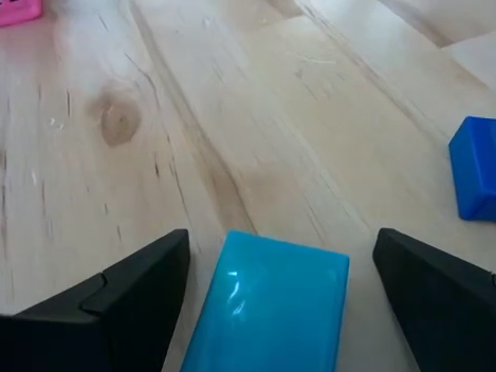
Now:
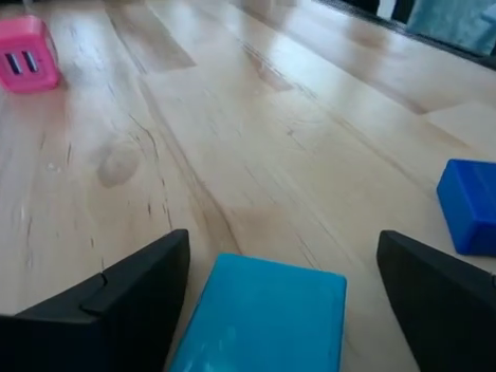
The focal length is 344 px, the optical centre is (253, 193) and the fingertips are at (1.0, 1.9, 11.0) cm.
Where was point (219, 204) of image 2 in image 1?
[226, 164]
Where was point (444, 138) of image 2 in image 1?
[463, 78]
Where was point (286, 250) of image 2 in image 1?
[292, 214]
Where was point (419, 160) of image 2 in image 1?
[433, 106]
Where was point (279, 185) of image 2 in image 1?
[288, 141]
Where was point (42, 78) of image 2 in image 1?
[24, 8]
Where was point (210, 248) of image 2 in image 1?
[219, 214]
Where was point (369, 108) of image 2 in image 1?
[386, 39]
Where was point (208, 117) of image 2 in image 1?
[210, 56]
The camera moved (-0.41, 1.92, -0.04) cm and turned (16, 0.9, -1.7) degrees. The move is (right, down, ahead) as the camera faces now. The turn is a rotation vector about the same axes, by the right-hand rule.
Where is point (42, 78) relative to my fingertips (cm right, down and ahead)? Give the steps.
Same point in image 1: (24, 8)
Lens distortion: small
Corrected for the turn = (24, 8) rotated by (-16, -0.9, 1.7) degrees = (44, 111)
Parallax in y = 111 - 78 = 33 px
Pixels from centre = 111 - 193 = -82 px
Depth = (focal length × move down - pixels from centre × move ahead) / parallax = (344 × 1.92 - (-82) × (-0.04)) / 33 = (660.48 - 3.28) / 33 = 657.2 / 33 = 19.9 cm
Right of the camera ≈ -12.4 cm
Down from the camera ≈ -6.7 cm
Offset = (right, down, depth) - fingertips = (-12.4, -6.7, 19.9) - (1.0, 1.9, 11.0) = (-13.4, -8.6, 8.9) cm
Between the fingers? no
